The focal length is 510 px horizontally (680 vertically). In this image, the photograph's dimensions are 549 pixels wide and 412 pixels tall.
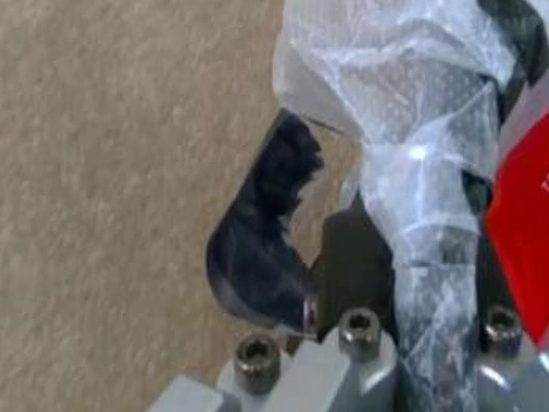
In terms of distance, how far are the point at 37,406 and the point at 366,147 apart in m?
0.28

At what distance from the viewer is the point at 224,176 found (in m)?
0.38

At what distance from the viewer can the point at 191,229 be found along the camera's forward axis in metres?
0.36

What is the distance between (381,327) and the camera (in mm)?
101

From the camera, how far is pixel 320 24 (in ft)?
0.41

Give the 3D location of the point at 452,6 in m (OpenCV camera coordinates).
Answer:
(0.038, -0.031, 0.103)

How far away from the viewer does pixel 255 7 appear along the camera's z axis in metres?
0.41

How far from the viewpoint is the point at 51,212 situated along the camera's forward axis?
35.7 cm

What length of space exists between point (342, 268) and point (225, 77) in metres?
0.30

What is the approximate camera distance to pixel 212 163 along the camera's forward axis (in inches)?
14.83

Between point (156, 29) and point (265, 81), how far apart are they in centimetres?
8.4

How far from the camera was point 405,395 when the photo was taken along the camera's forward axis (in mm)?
98

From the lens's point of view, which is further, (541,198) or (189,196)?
(189,196)

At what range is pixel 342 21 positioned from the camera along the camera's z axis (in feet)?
0.39

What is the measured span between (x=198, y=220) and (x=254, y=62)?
0.10 meters

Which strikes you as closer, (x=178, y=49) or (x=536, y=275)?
(x=536, y=275)

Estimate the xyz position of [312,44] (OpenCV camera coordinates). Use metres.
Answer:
(0.009, -0.029, 0.124)

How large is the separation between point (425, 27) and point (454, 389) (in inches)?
2.21

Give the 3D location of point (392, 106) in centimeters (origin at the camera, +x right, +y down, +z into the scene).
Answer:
(2.6, -1.6, 11.1)

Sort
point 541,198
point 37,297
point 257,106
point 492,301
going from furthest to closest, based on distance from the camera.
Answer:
1. point 257,106
2. point 37,297
3. point 541,198
4. point 492,301

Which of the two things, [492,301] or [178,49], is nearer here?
[492,301]

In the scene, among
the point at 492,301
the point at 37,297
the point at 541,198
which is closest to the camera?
the point at 492,301

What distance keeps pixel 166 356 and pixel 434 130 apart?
0.891ft
